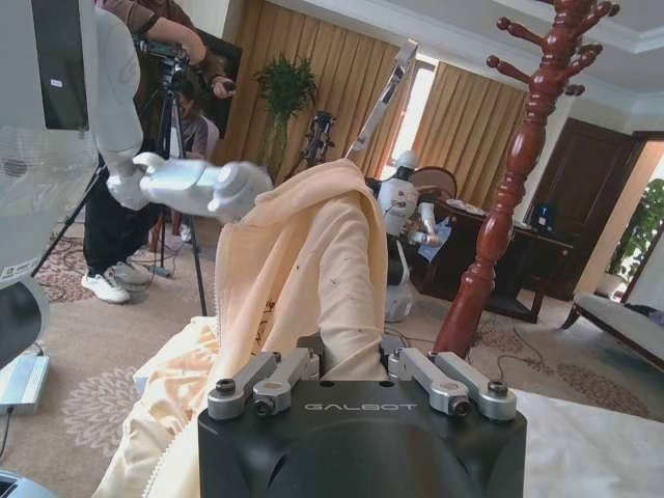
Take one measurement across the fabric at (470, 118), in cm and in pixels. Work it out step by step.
Actual span ≈ 119.1 cm
Edges: (452, 173), (484, 78)
Apparent span = √((484 − 452)² + (173 − 78)²) = 100 px
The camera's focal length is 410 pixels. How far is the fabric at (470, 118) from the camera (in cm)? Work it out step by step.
Depth = focal length × actual span ÷ apparent span = 410 × 119.1 ÷ 100 = 488.3 cm
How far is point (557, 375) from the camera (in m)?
2.809
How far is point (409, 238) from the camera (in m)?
3.074
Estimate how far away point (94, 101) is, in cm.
48.5
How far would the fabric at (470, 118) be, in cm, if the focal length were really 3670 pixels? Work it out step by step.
Depth = focal length × actual span ÷ apparent span = 3670 × 119.1 ÷ 100 = 4371.0 cm
